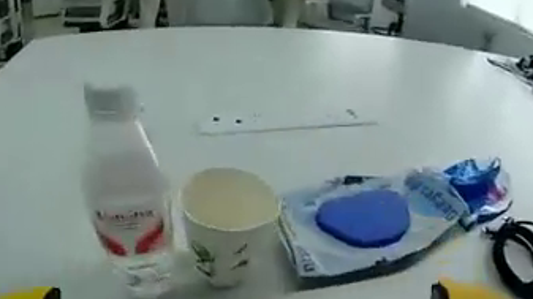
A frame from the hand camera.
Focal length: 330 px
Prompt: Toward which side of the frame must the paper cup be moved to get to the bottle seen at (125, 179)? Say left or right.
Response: Left.

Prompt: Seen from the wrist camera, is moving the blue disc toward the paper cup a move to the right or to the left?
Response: Left.

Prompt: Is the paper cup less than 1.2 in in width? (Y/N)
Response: N.

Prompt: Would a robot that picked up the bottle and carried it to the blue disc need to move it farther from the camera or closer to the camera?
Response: Farther.

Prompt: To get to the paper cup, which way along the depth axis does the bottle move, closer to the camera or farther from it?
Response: Farther.

